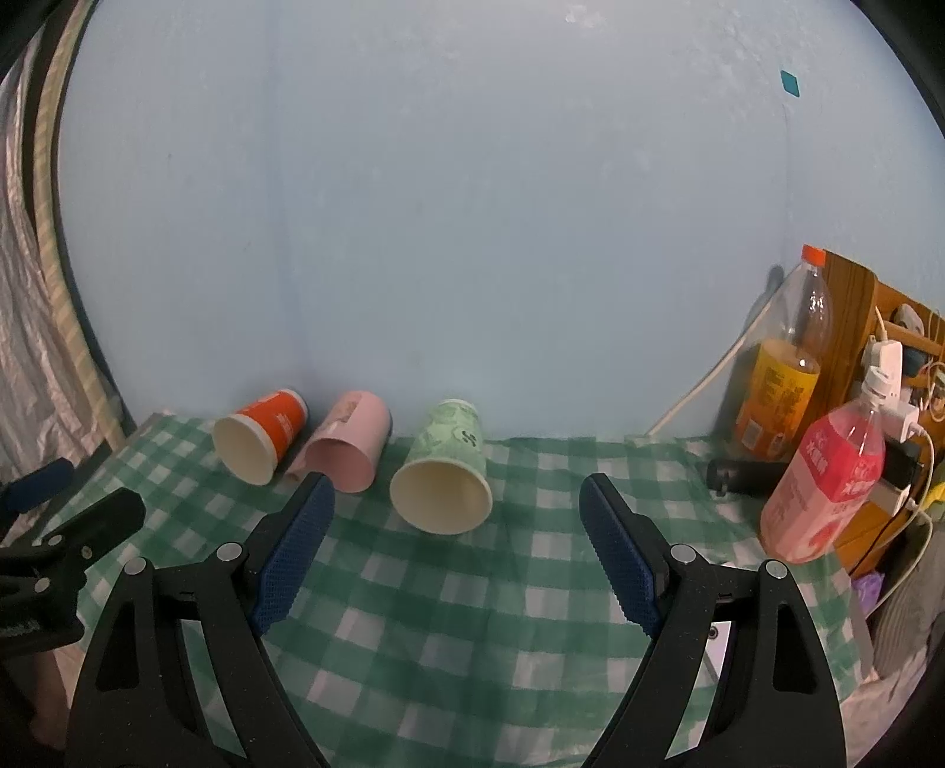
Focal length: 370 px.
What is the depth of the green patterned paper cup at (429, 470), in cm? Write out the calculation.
Real span ~ 7.9 cm
Edges: (393, 476), (485, 461)
Span in pixels = sqrt((485 - 393)**2 + (476 - 461)**2) = 93 px
Distance = focal length * real span / span in pixels = 370 * 7.9 / 93 = 31.4 cm
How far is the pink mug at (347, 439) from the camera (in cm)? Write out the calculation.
Real span ~ 6.8 cm
Edges: (317, 429), (381, 451)
Span in pixels = sqrt((381 - 317)**2 + (451 - 429)**2) = 68 px
Distance = focal length * real span / span in pixels = 370 * 6.8 / 68 = 37.0 cm
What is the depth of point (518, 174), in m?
0.293
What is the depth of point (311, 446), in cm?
34.4
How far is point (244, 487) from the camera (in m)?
0.361
